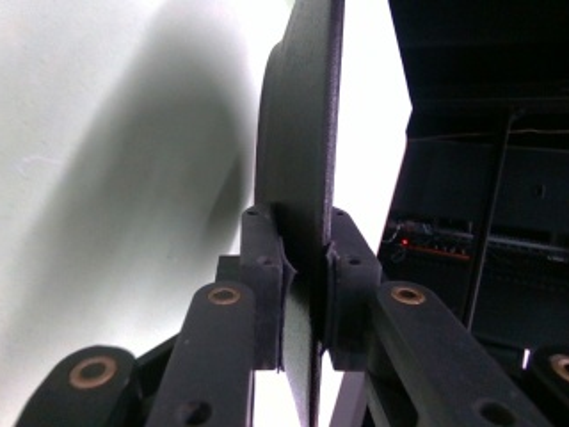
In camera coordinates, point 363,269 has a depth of 0.08 meters.
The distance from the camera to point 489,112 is 1.53 meters.
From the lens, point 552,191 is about 1.53 meters away.
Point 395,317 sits 0.07 meters from the camera.
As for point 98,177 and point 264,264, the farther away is point 98,177.
